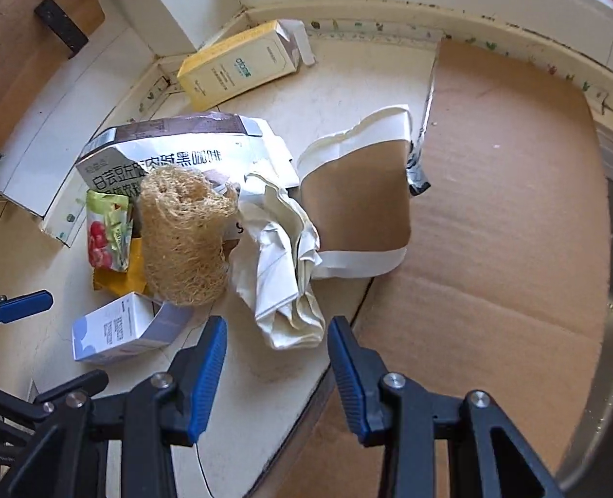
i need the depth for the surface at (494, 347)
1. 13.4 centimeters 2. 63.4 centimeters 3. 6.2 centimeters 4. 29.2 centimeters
1.

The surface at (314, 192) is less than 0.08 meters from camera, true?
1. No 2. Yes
1.

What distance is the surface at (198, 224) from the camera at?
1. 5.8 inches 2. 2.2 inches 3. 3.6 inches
1.

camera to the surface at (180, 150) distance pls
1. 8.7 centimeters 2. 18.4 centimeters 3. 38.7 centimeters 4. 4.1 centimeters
2.

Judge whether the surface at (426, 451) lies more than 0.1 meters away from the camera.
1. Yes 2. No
2.

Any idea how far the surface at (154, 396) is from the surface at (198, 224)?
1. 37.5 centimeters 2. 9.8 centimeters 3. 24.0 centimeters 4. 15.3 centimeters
2.

